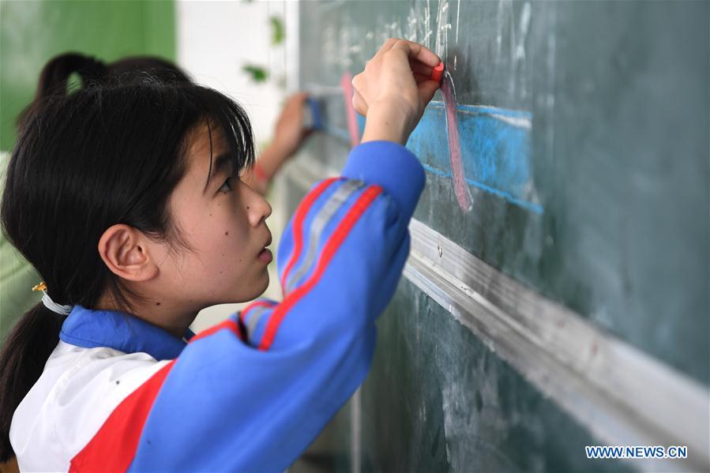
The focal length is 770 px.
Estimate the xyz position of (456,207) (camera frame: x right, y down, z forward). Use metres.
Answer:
(0.10, -0.03, 0.73)

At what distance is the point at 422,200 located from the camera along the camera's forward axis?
865mm

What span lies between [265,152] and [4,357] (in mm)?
976

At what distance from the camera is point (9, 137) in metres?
1.94

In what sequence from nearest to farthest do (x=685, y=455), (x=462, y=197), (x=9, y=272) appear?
(x=685, y=455) < (x=462, y=197) < (x=9, y=272)

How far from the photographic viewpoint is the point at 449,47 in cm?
73

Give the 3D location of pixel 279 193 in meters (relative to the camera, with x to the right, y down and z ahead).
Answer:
(-0.23, -0.13, 2.35)

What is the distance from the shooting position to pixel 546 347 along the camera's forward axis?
53cm

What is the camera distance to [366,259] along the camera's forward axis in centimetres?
55

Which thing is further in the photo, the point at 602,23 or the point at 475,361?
the point at 475,361

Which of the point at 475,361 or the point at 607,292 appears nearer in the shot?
the point at 607,292

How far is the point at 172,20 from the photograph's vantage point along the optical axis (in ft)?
8.12

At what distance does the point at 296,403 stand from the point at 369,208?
0.16m

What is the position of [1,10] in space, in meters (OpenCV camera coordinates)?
(-1.01, -0.65, 2.20)

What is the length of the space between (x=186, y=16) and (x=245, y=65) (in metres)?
0.27

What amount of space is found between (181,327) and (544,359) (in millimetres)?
499

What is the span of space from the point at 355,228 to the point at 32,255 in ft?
1.46

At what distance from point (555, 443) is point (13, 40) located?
7.10 ft

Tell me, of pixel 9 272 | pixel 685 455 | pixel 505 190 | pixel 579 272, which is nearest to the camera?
pixel 685 455

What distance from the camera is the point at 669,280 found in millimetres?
398

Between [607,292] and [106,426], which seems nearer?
[607,292]

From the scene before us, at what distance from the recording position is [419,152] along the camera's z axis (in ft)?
2.77

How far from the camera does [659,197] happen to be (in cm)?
40
